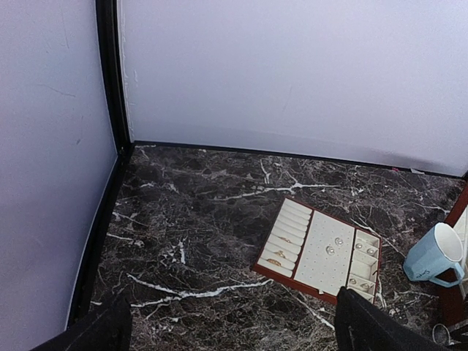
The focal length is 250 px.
The distance separating the blue mug at pixel <437, 252> from the fingertips is 41.0 cm.
In the pointing direction, the distance still to close between the jaws and the cream slotted tray at pixel <314, 252> is 23.5 cm.
Taken left-right from the claw, the cream slotted tray at pixel <314, 252> is located 13.8 cm to the right.
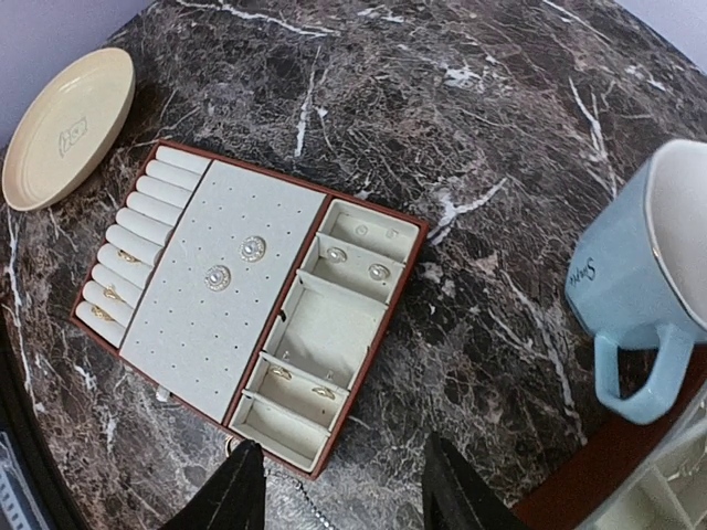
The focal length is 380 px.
The distance separating the blue mug at pixel <636, 276> from the fingertips is 12.1 cm.
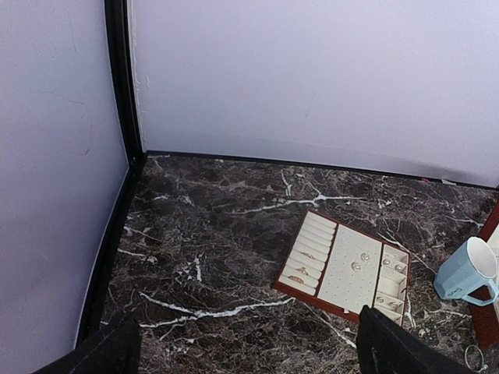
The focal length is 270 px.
The distance separating the blue mug at pixel <470, 269> from the fingertips is 41.3 cm.
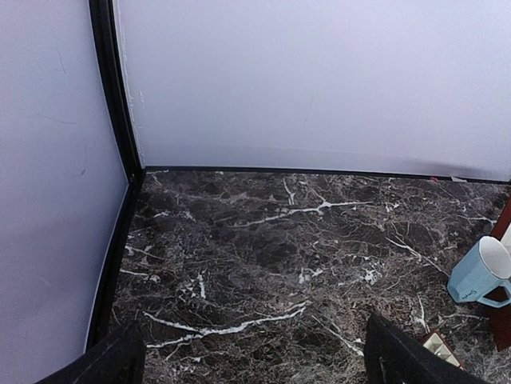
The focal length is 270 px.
The distance separating the blue mug at pixel <465, 280> from the fingertips is 42.4 cm.
